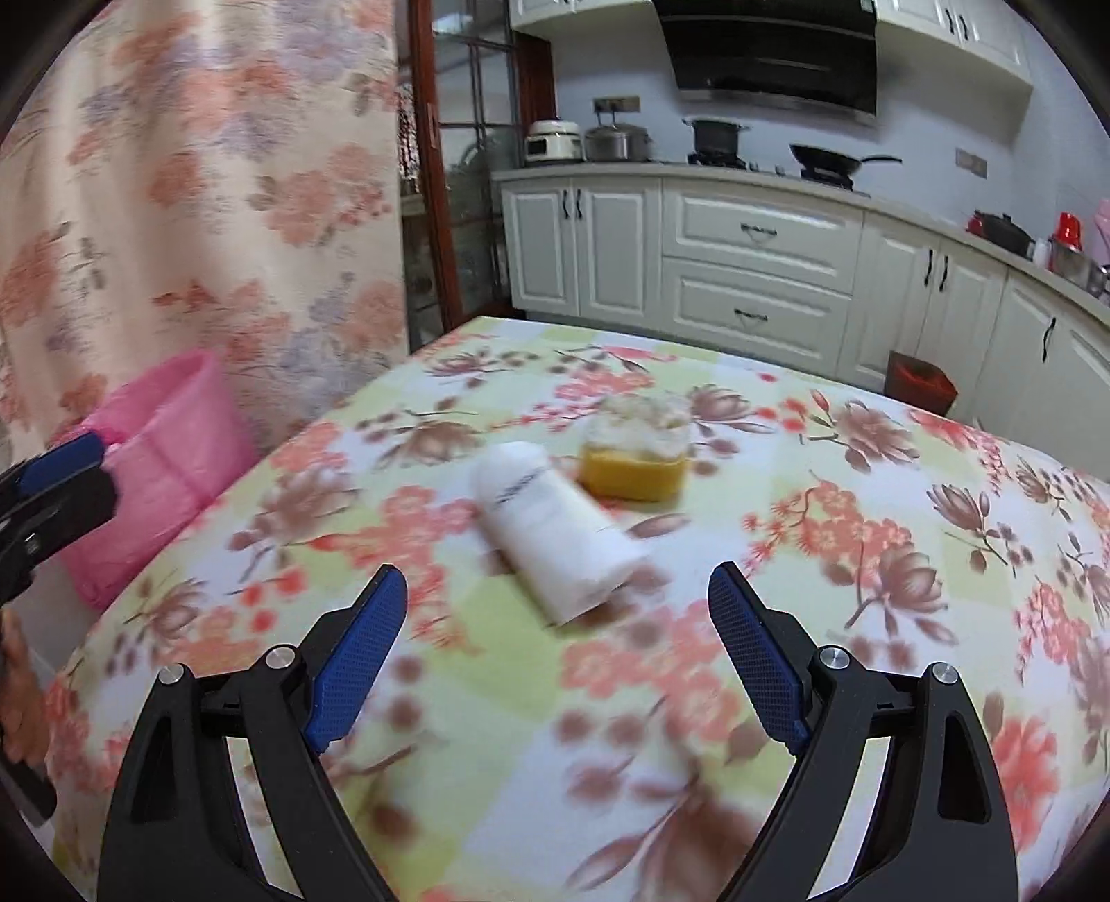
Width of the yellow fruit peel greater than 34 mm? Yes or no?
Answer: yes
Teleop here, how wide is the white rolled tissue pack so I can set the jaws, in millimetres? Leave out the unit.
Answer: 43
nearer the camera? the yellow fruit peel or the floral tablecloth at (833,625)
Answer: floral tablecloth
